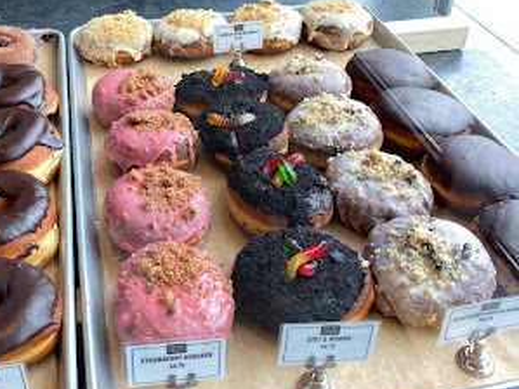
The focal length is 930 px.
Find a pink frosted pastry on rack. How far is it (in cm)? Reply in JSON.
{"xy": [172, 296], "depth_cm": 67.4}
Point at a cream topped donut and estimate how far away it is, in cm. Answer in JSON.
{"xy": [427, 270], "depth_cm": 70.1}
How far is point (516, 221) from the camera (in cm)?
73.6
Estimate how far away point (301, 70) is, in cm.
95.9
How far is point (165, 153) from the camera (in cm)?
84.4
